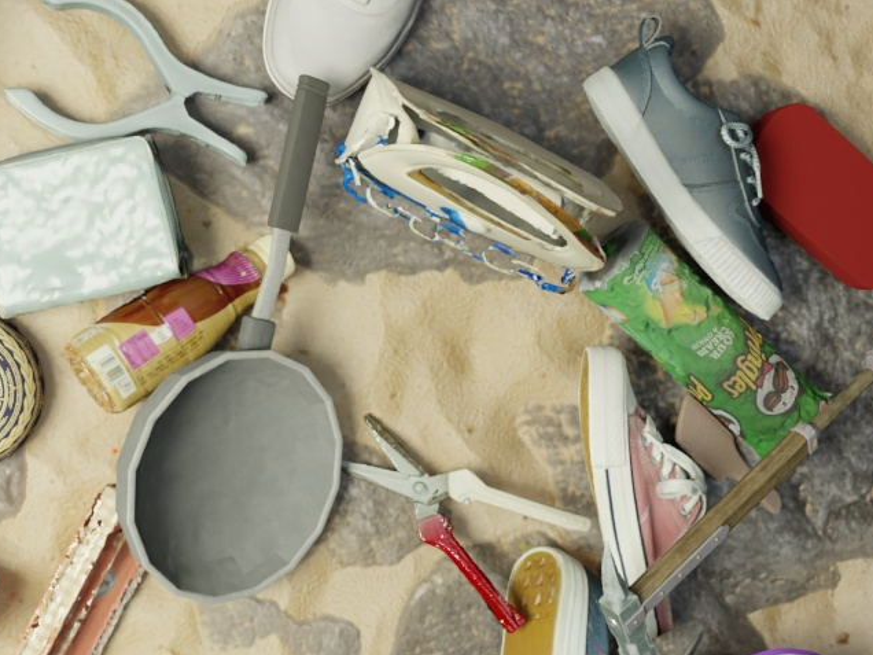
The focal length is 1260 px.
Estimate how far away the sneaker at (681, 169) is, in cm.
94.7
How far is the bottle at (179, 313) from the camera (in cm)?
86.1
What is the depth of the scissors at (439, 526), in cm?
94.2
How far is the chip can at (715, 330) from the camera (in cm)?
98.4
